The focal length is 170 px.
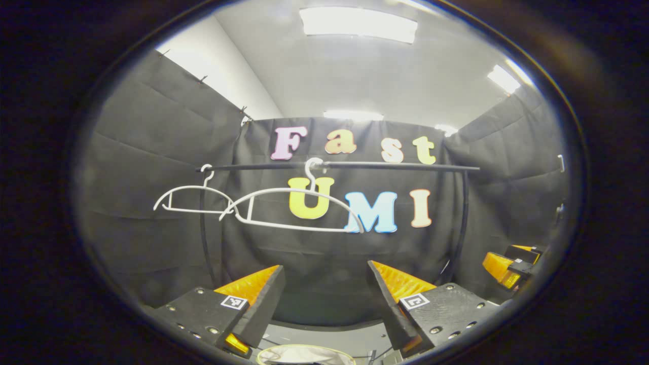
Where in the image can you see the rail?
(345, 165)

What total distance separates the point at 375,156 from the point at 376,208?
47.1 cm

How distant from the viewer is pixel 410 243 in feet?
2.985

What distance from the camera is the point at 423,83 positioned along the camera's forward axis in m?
1.671

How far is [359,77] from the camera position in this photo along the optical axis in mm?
1943

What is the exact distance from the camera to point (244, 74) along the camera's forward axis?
5.124ft

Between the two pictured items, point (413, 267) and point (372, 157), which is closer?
point (413, 267)

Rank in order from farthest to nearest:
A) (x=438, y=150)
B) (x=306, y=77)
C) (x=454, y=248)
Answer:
(x=306, y=77), (x=438, y=150), (x=454, y=248)

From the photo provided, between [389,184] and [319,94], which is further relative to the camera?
[319,94]

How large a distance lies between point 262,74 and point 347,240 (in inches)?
111.30

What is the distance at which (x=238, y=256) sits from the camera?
0.992m

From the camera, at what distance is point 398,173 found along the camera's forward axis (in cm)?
109.5

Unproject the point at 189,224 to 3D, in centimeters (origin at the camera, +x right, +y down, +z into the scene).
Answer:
(-93.8, 31.3, 80.4)

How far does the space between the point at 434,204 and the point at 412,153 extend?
496 millimetres

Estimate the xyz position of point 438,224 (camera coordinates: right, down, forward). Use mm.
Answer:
(806, 316, 902)

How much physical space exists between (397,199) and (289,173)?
2.736 feet

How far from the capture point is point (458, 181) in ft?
2.963

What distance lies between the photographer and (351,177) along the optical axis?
3.758 feet
